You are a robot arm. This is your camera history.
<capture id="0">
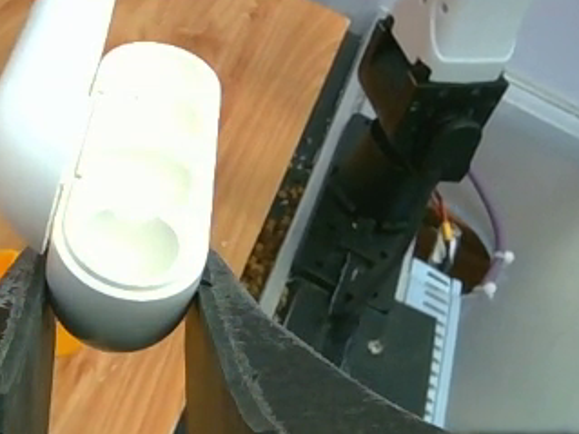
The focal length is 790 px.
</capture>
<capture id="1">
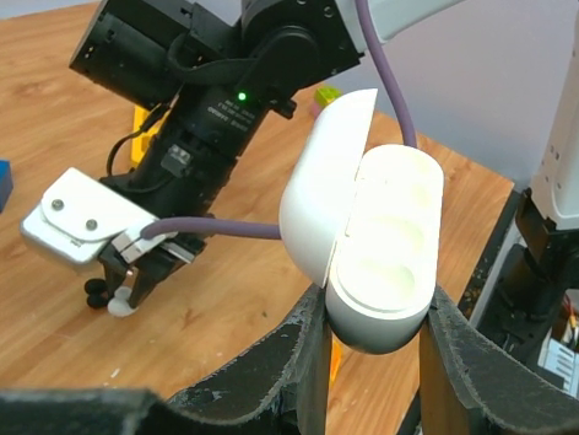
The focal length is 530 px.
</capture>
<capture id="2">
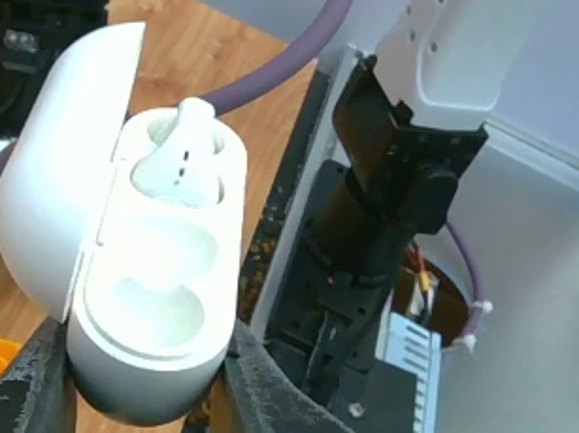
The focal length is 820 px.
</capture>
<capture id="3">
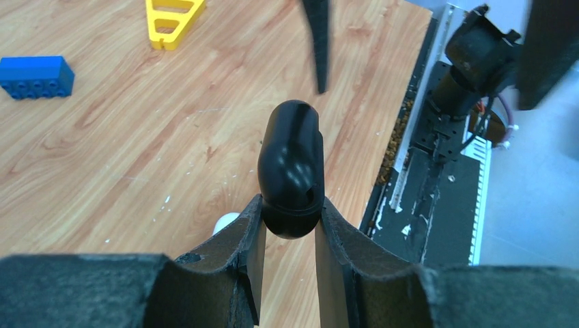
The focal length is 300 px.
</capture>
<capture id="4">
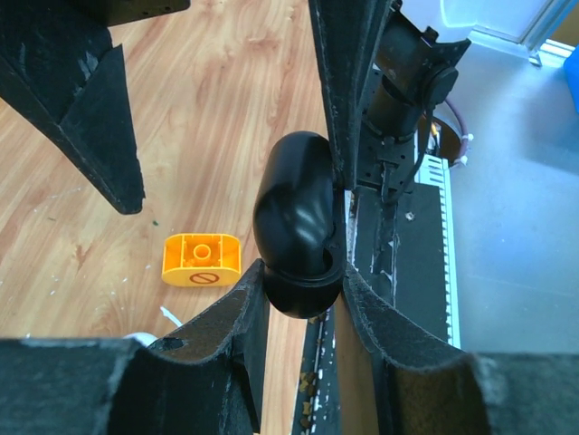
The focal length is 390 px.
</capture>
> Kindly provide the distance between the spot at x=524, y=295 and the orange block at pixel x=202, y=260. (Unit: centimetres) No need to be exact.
33 cm
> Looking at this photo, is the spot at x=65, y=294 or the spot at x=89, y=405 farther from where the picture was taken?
The spot at x=65, y=294
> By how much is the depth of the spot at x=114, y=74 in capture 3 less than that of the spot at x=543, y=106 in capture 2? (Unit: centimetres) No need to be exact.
42 cm
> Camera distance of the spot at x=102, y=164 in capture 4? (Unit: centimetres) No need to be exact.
14 cm
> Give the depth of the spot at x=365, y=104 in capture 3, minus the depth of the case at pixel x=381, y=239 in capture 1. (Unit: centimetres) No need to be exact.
32 cm
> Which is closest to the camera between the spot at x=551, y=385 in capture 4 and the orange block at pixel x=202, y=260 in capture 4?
The spot at x=551, y=385 in capture 4
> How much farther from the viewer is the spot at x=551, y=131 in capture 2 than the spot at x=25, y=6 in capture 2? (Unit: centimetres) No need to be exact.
50 cm
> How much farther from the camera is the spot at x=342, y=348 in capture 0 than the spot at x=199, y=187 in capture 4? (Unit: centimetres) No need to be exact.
11 cm
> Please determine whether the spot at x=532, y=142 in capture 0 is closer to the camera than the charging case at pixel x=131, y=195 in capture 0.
No
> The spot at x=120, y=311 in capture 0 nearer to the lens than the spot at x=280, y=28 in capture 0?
Yes
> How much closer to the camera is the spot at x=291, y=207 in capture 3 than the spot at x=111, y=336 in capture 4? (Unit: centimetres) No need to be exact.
20 cm
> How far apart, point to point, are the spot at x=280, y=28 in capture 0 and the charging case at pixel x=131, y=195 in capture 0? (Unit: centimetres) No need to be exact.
65 cm
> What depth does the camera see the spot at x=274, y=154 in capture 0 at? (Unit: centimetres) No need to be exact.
61 cm
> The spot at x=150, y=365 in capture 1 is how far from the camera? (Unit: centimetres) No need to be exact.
44 cm
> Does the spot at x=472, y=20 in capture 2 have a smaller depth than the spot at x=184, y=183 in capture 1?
No
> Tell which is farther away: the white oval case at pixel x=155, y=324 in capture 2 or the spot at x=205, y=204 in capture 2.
The spot at x=205, y=204 in capture 2
